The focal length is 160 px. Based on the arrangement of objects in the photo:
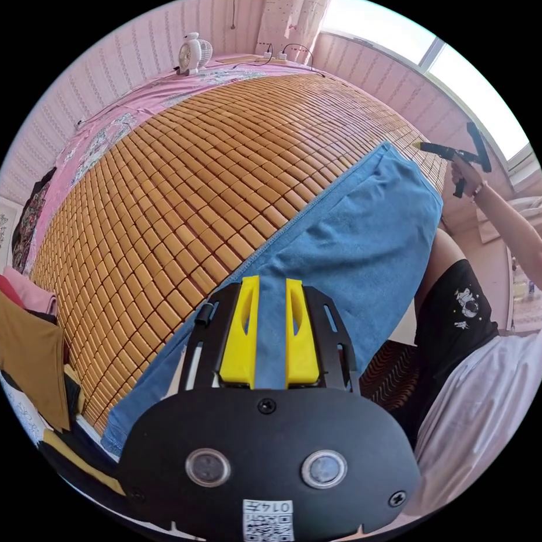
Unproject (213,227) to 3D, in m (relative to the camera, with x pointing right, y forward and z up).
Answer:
(-0.077, 0.211, 0.059)

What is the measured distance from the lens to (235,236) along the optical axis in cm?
20.9

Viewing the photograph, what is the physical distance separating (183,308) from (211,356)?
0.145 metres

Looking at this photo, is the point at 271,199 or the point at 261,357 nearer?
the point at 261,357

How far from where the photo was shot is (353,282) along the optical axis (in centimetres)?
20.0

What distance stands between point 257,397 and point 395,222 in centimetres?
31.6

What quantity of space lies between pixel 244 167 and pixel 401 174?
1.144 feet

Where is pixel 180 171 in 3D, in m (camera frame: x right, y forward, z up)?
(-0.157, 0.231, 0.174)

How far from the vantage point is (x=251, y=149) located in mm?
249

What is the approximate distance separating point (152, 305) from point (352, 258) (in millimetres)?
276

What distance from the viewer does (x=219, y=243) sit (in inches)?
8.07

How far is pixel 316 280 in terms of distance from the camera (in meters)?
0.198

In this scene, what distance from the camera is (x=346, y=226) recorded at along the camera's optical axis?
0.217m

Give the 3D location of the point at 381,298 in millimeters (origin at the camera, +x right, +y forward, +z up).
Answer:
(156, 200, -38)

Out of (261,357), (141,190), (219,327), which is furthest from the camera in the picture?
(141,190)

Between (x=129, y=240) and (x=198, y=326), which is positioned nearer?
(x=198, y=326)

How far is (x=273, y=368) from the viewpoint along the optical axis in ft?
0.554

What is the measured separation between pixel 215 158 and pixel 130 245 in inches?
7.99

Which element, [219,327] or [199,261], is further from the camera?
[199,261]

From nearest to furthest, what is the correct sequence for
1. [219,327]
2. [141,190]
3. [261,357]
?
[219,327], [261,357], [141,190]

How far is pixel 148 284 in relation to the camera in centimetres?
18.6

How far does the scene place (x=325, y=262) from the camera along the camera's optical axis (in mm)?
204

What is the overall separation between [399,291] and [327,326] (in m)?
0.214
